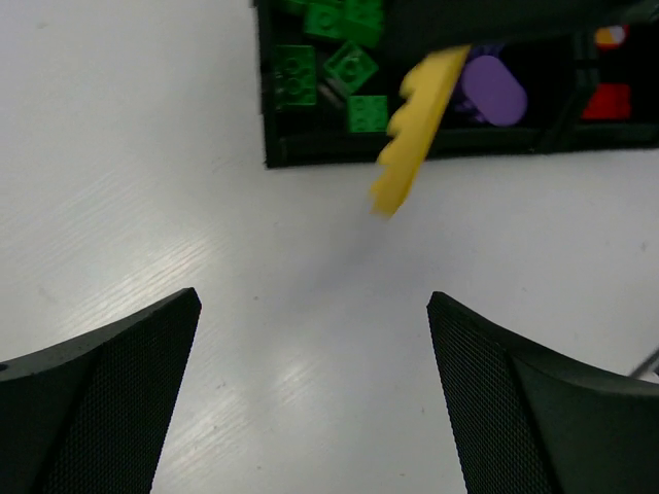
Quick one: depth of the yellow plate at pixel <417, 125> (centimetres)? No need to be exact.
Answer:
16
Quick one: depth of the red brick at pixel <608, 100> (centimetres)? No need to be exact.
Answer:
36
Quick one: depth of the spot at pixel <592, 367> (centimetres)? No need to be exact.
Answer:
8
Quick one: depth of the spot at pixel <255, 110> (centimetres)? No need to be exact.
Answer:
34
